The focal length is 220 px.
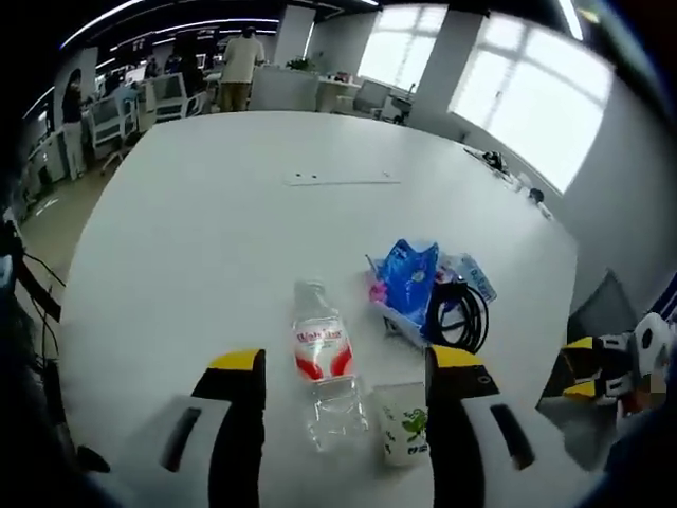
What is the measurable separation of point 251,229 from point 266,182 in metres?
0.134

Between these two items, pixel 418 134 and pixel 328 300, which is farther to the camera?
pixel 418 134

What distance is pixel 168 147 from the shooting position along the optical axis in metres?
0.423

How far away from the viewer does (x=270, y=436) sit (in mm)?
144

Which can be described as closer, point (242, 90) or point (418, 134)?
point (418, 134)

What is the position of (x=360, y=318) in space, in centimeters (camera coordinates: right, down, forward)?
(1.7, 7.9, 25.9)

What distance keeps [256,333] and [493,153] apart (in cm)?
178.7

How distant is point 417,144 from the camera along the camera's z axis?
0.884m

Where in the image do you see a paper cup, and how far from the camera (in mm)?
(405,423), 138 mm

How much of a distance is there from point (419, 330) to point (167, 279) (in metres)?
0.307

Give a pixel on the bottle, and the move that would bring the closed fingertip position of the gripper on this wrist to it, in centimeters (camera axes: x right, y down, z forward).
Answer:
[323, 365], offset (-1.5, 3.9, 3.5)

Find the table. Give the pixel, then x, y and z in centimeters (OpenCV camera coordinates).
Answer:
[212, 233], at (-19.5, -2.8, 28.4)

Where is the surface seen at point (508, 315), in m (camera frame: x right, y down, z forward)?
(0.302, 0.118, 0.323)

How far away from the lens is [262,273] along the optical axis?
26.6cm

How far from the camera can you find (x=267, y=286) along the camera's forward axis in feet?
0.838

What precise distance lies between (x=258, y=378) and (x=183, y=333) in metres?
0.166

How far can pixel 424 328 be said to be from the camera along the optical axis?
0.236 m

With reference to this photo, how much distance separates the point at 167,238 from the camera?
0.828 feet

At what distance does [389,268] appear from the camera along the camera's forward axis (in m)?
0.273

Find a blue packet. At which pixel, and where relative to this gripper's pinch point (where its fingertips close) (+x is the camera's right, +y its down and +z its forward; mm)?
(412,277), offset (84, -19, 142)

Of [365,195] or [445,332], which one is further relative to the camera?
[365,195]
